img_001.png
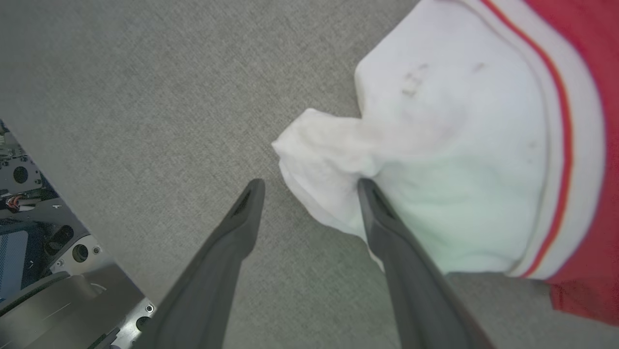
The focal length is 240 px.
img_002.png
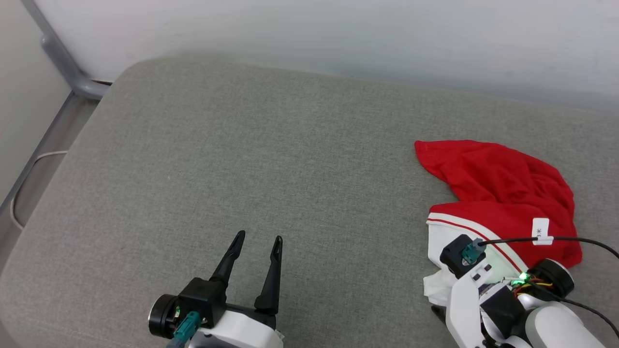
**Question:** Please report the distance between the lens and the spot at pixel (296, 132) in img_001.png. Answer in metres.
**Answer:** Approx. 0.109 metres.

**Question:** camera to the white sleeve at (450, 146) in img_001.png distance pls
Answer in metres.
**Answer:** Approx. 0.081 metres.

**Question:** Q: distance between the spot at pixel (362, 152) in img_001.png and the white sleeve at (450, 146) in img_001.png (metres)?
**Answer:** Approx. 0.030 metres.

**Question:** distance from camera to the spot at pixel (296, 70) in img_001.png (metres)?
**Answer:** Approx. 0.118 metres.

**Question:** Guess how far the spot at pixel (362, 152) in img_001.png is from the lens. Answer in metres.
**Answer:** Approx. 0.093 metres.

